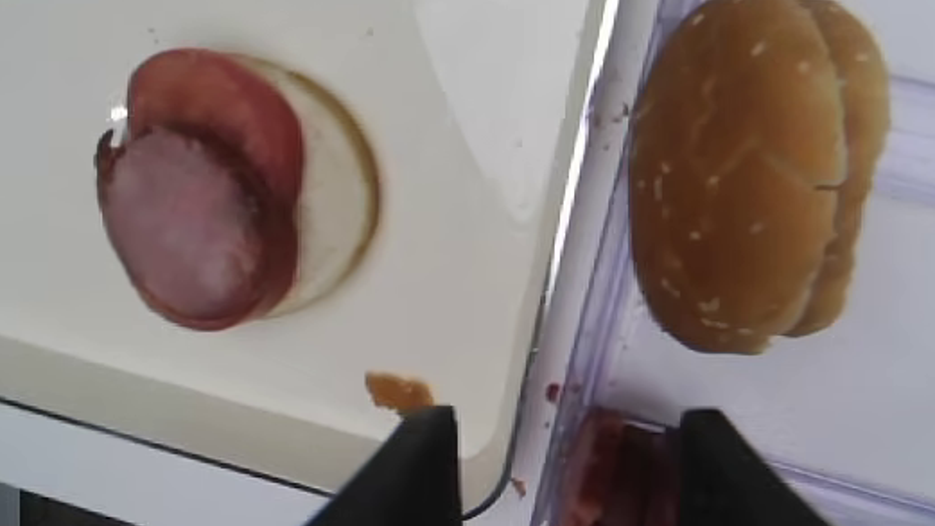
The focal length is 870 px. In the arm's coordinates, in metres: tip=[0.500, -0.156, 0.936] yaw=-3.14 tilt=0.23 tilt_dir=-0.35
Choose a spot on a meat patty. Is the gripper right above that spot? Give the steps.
Meat patty: at (203, 239)
Going straight down, the gripper lands at: (648, 268)
Offset right in the image ~ -0.141 m
Offset up in the image ~ -0.016 m, ignoring height (the point only appears above the landing spot because of the viewpoint)
Image right, in the arm's axes = (cos(yaw), sin(yaw)) = (cos(-3.14), sin(-3.14)) = (-1.000, -0.002)
Image up, in the arm's axes = (-sin(yaw), cos(yaw)) = (0.002, -1.000)
Move = offset right * image right + offset up * image up = -0.141 * (-1.000, -0.002) + (-0.016) * (0.002, -1.000) = (0.141, 0.016) m
New position = tip + move = (0.500, -0.156) + (0.141, 0.016) = (0.641, -0.140) m
Distance to move = sqrt(0.141**2 + 0.016**2) = 0.142 m
Lined up (within 0.02 m)? 0.142 >= 0.02, so no
